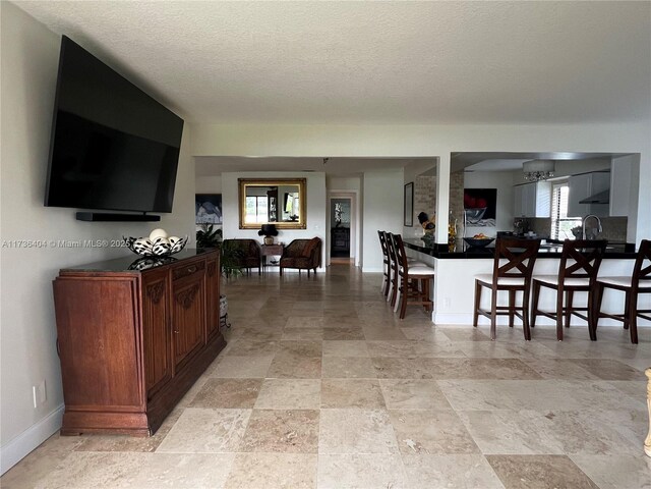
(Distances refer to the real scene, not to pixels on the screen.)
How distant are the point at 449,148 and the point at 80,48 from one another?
3.47 meters

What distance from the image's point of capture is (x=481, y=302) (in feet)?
13.0

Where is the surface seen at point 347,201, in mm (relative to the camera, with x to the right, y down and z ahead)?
(710, -1403, 10820)

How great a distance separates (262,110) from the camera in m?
3.30

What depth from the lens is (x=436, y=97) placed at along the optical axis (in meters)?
2.95

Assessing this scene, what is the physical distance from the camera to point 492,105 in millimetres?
3152

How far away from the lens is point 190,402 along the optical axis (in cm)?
220

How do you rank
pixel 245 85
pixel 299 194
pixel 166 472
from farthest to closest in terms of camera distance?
pixel 299 194 > pixel 245 85 > pixel 166 472

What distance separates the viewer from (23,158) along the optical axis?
1711 mm

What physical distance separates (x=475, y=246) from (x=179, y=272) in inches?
150

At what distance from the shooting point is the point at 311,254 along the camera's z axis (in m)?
7.14

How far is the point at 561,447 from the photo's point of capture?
1775 millimetres

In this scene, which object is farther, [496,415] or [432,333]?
[432,333]

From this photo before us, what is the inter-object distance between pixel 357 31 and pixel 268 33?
0.51 m

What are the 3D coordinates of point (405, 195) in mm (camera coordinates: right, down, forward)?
(1721, -1063, 7188)

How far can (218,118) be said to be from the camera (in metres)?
3.62

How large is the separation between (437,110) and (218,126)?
7.98 feet

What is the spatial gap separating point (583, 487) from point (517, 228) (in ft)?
24.5

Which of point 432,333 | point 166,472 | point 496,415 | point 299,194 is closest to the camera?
point 166,472

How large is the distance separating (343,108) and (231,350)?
2524 mm

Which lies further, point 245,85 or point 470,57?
point 245,85

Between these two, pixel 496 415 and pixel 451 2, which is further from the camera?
pixel 496 415

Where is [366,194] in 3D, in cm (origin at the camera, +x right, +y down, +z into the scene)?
(97, -118, 783)
